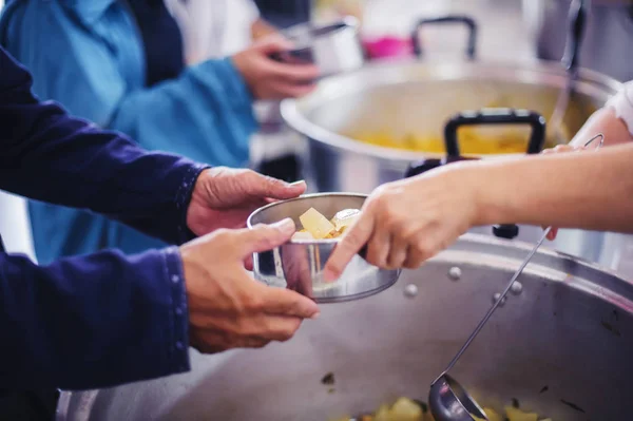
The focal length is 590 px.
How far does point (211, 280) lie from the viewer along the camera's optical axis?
0.54m

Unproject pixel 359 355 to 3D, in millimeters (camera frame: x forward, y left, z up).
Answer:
(915, -66, -223)

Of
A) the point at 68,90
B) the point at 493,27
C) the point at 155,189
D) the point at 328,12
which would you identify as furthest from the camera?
the point at 493,27

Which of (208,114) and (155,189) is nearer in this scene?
(155,189)

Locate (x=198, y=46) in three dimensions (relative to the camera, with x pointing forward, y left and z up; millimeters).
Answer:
(1669, 332, 461)

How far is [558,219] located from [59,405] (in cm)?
55

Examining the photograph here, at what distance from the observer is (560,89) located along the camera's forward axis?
1572mm

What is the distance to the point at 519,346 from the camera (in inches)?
33.2

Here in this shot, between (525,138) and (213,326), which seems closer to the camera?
(213,326)

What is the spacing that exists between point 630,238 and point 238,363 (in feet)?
2.09

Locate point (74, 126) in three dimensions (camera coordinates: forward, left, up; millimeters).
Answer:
(853, 349, 122)

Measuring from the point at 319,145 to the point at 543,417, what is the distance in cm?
62

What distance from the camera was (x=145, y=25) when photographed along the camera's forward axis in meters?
1.36

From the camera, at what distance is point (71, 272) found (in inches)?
20.5

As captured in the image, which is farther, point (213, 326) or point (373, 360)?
point (373, 360)

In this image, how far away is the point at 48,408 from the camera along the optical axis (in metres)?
0.75

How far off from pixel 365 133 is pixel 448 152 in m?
0.77

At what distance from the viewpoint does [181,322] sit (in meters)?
0.53

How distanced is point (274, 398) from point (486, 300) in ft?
1.14

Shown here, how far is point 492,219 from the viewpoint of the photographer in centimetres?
58

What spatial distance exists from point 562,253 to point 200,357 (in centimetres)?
51

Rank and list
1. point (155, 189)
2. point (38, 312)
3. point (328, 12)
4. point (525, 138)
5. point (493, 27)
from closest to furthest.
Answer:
point (38, 312)
point (155, 189)
point (525, 138)
point (328, 12)
point (493, 27)

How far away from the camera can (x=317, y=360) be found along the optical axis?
35.7 inches
